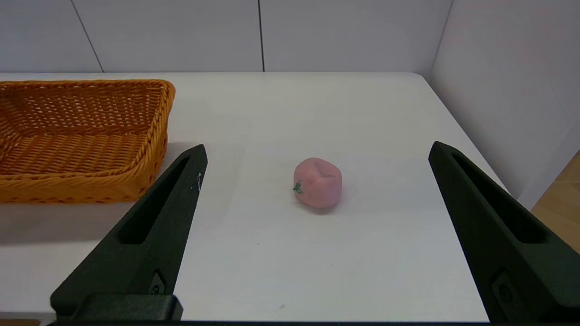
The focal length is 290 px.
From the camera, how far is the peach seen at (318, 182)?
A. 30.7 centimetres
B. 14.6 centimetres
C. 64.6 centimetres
A.
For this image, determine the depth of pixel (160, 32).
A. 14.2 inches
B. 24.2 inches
B.
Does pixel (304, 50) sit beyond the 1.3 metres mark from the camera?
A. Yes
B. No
B.
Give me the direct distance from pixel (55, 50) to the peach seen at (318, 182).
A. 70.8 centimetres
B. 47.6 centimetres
A.
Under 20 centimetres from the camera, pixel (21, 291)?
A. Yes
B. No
B.
